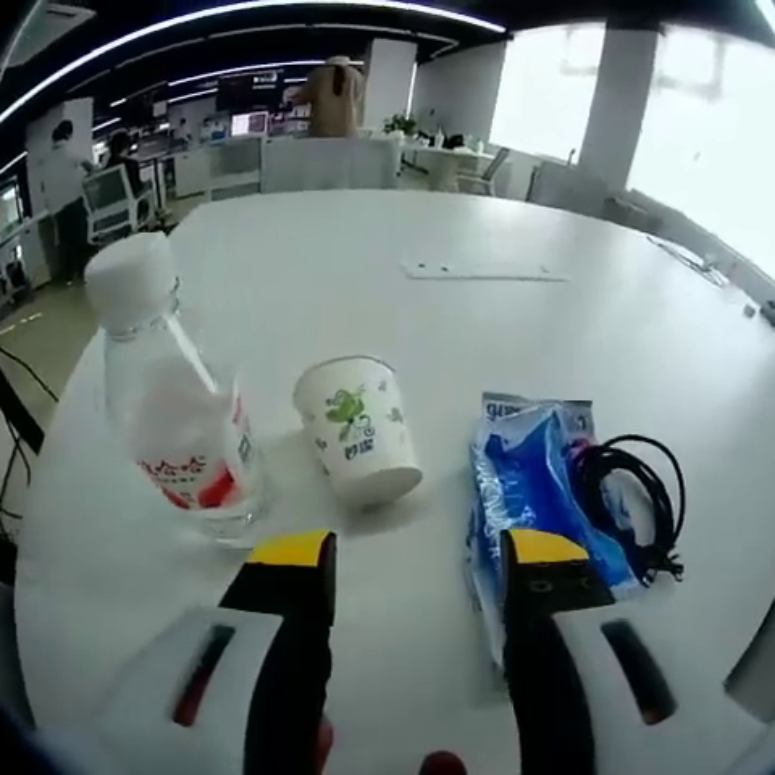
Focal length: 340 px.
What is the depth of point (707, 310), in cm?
65.0
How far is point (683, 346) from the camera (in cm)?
45.4
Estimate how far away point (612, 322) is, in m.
0.46
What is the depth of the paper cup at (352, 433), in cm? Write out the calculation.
Real size ≈ 5.6 cm
Endpoints: (314, 446), (403, 417)
Size in pixels = √((403 - 314)² + (446 - 417)²) = 94 px
Depth = focal length × real size / size in pixels = 340 × 5.6 / 94 = 20.3 cm
